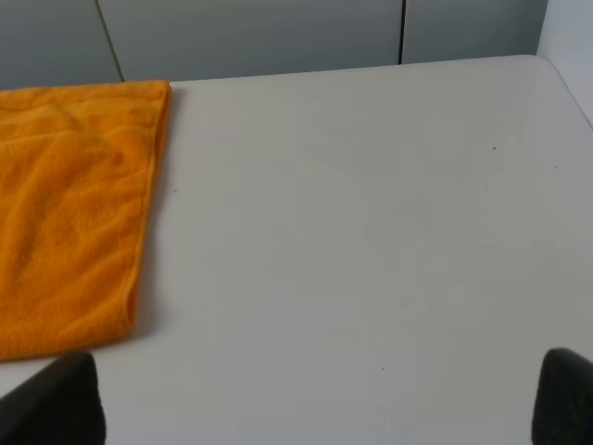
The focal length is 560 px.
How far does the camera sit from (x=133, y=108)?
1.980 ft

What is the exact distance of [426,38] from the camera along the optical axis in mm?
741

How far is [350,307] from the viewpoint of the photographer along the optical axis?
0.437 meters

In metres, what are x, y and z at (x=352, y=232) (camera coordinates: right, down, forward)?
(0.051, 0.005, 0.488)

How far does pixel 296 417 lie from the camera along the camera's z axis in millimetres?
381

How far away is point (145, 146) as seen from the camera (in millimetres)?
562

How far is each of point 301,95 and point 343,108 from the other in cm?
5.2

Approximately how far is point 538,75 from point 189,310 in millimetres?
462

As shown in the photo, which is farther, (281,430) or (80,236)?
(80,236)

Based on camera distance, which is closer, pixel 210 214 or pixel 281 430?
pixel 281 430

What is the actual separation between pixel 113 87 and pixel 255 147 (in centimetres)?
19.8

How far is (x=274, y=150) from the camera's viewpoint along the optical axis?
567 millimetres

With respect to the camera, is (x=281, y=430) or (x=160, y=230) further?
(x=160, y=230)

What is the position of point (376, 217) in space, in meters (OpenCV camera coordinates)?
(0.073, -0.008, 0.498)

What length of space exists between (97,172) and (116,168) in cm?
1.8

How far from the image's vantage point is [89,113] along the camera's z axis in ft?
1.973

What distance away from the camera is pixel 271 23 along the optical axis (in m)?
0.732

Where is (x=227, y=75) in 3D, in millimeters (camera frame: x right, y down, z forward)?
(-94, -211, 784)

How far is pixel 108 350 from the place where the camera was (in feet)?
1.395

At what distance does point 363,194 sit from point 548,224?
16.0 cm

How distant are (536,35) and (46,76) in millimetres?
665
